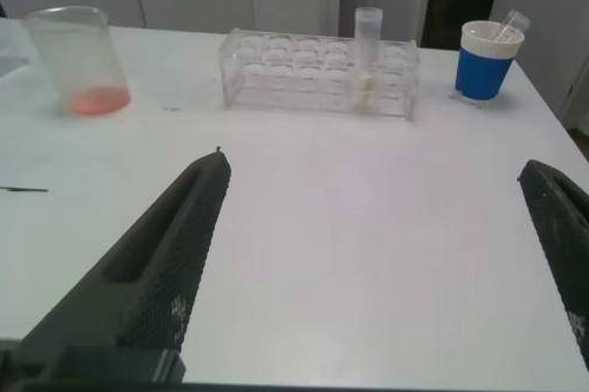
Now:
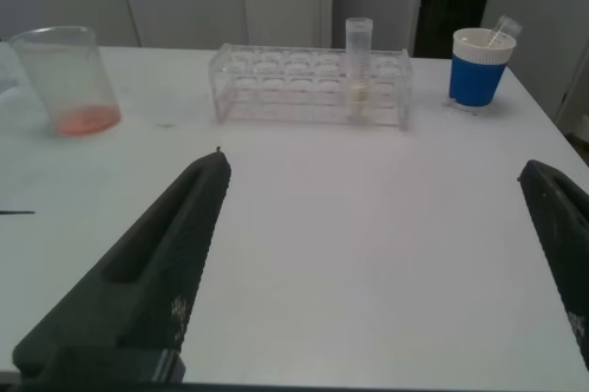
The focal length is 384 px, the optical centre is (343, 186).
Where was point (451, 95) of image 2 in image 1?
[457, 87]
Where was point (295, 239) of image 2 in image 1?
[300, 225]
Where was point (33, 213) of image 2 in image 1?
[46, 191]
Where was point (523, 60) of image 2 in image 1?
[531, 54]
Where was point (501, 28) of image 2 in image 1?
[510, 22]
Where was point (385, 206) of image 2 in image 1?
[388, 195]
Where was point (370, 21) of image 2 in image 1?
[379, 11]
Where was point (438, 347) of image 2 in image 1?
[435, 333]
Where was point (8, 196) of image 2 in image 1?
[21, 174]
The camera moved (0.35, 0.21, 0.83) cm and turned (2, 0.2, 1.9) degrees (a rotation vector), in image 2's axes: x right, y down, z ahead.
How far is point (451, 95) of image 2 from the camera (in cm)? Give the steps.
In image 1: (457, 87)
Lens distortion: small
With the camera's turn undone = (457, 87) rotated by (-2, -0.2, -1.9) degrees = (451, 98)
Disparity in y = 98 - 95 = 3 px, too small to triangulate
Depth ≈ 53.0 cm
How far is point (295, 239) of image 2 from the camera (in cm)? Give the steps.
In image 1: (300, 225)
Lens distortion: small
With the camera's turn undone = (300, 225) rotated by (-2, -0.2, -1.9) degrees = (300, 240)
Disparity in x = 300 - 295 = 5 px, too small to triangulate
Depth ≈ 33.4 cm
